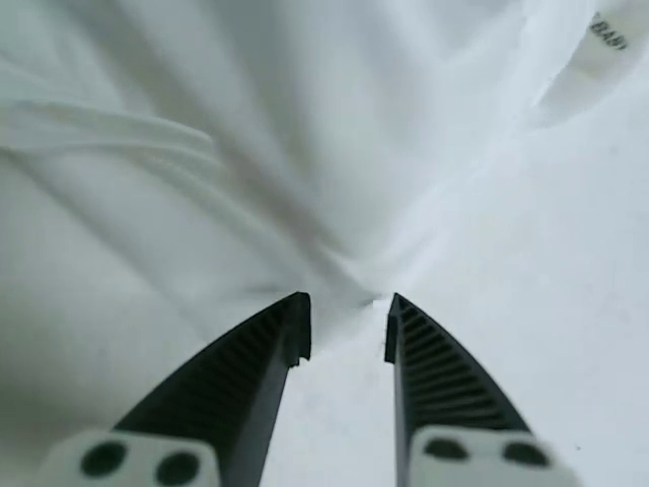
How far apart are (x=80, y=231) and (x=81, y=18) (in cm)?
5.8

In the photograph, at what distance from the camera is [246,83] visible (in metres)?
0.13

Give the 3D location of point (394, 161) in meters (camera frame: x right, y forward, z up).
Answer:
(0.017, 0.133, 0.024)

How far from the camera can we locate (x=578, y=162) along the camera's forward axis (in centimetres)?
13.6

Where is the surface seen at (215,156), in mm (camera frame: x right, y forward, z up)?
(-34, 131, 25)

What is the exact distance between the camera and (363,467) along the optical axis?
0.528 ft

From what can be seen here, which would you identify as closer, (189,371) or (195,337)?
(189,371)

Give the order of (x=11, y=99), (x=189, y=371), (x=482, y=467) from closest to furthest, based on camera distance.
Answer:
(x=482, y=467) → (x=189, y=371) → (x=11, y=99)

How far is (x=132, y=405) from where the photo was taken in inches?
5.86

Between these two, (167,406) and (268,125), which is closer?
(167,406)

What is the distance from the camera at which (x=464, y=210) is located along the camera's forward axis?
13.9cm

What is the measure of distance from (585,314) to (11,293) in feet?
0.59

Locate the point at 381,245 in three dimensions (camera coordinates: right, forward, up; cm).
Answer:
(1.4, 14.1, 0.0)

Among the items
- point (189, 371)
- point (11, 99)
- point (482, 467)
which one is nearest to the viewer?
point (482, 467)

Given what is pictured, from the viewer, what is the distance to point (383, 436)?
15.8 cm

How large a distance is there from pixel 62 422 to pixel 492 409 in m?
0.14

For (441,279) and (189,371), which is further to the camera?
(441,279)

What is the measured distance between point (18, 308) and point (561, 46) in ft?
0.58

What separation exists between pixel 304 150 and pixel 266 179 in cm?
1.4

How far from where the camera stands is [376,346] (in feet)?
0.49

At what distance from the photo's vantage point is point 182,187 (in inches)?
5.22

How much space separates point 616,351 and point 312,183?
115 mm

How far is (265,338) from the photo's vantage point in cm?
11.2
